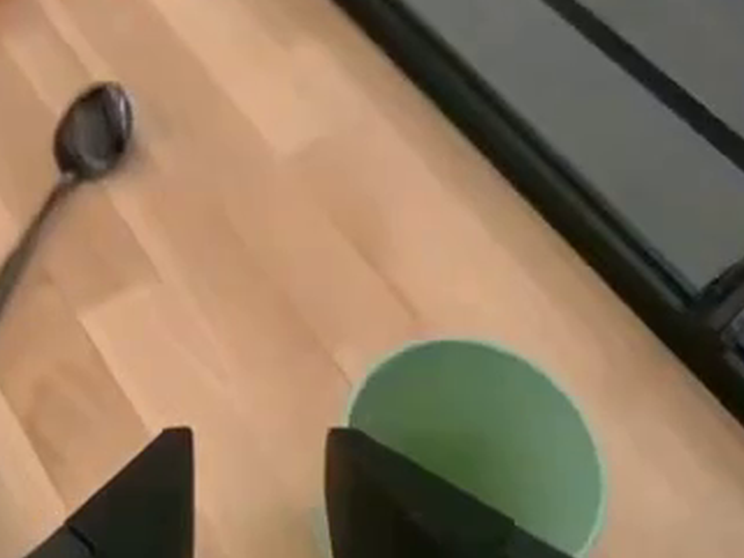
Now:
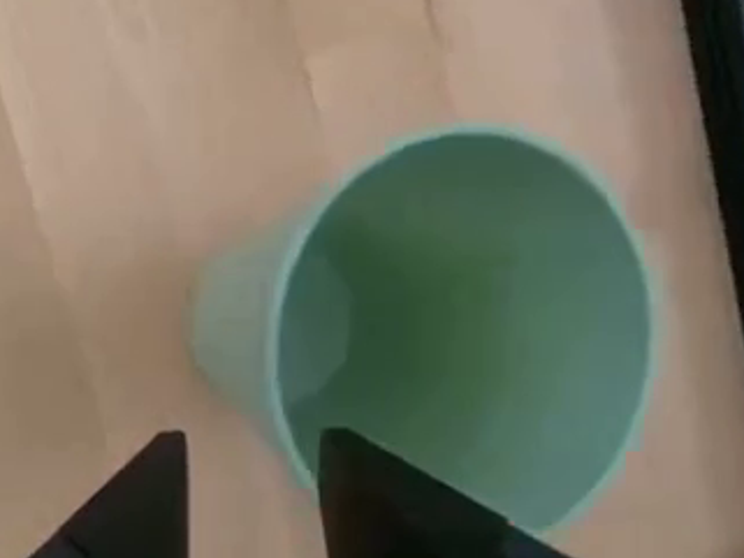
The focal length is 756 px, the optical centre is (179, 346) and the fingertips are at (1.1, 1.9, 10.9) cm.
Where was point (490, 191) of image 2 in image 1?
[458, 380]
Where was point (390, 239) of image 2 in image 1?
[403, 434]
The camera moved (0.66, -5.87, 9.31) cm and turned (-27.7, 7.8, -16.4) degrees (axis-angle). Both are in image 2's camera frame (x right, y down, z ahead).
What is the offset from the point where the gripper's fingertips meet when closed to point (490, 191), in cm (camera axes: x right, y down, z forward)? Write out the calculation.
Same point in image 1: (458, 380)
Lens distortion: small
Without the rotation = (458, 380) rotated by (27.7, -7.8, 16.4) degrees = (394, 73)
Shift in y = 73 - 191 = -118 px
Pixels from centre = 73 - 346 = -273 px
Depth = (focal length * move down - pixels from centre * move ahead) / shift = (756 * (-5.87) - (-273) * 9.31) / (-118) = (-4437.72 - (-2541.63)) / (-118) = -1896.09 / (-118) = 16.1 cm
Right of the camera = (x - centre x) * depth / focal length = (490 - 179) * 16.1 / 756 = 6.6 cm
Down from the camera = (y - centre y) * depth / focal length = (191 - 346) * 16.1 / 756 = -3.3 cm
Offset = (right, down, depth) - fingertips = (6.6, -3.3, 16.1) - (1.1, 1.9, 10.9) = (5.5, -5.2, 5.2) cm
Between the fingers? no
